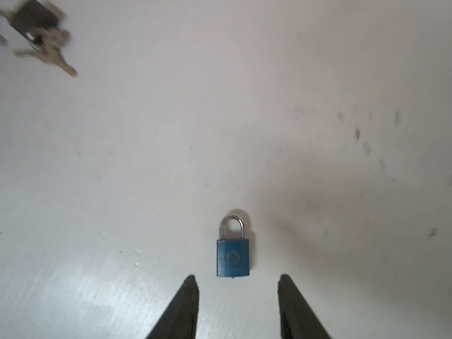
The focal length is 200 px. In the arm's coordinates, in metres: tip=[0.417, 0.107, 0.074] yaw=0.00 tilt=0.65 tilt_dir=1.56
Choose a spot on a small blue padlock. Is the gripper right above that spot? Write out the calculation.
Small blue padlock: at (233, 258)
Spot straight below the gripper: (235, 259)
Gap right in the image ~ -0.001 m
Gap up in the image ~ 0.001 m
Image right, in the arm's axes = (cos(yaw), sin(yaw)) = (cos(0.00), sin(0.00)) = (1.000, 0.000)
Image up, in the arm's axes = (-sin(yaw), cos(yaw)) = (0.000, 1.000)
Move = gap right * image right + gap up * image up = -0.001 * (1.000, 0.000) + 0.001 * (0.000, 1.000) = (-0.001, 0.001) m
Goal = tip + move = (0.417, 0.107) + (-0.001, 0.001) = (0.416, 0.108) m
Distance to move = sqrt((-0.001)**2 + 0.001**2) = 0.001 m
Lined up (within 0.02 m)? 0.001 < 0.02, so yes
